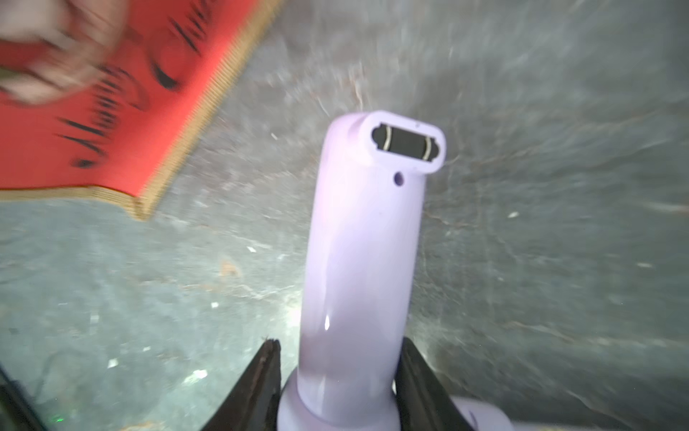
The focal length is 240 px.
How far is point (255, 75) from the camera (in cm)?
15.9
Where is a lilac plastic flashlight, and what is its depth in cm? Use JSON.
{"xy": [384, 150], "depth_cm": 6.4}
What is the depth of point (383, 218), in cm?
6.7
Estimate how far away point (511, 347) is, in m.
0.111
